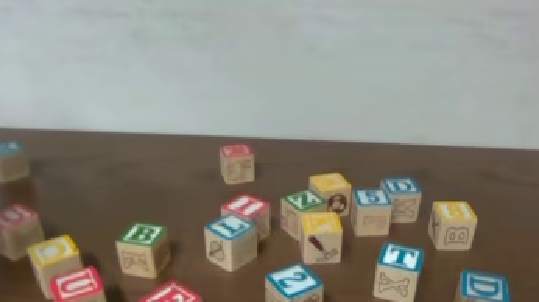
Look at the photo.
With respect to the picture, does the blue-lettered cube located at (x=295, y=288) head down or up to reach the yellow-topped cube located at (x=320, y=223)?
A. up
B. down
A
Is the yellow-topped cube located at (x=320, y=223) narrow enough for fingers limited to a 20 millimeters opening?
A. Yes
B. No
B
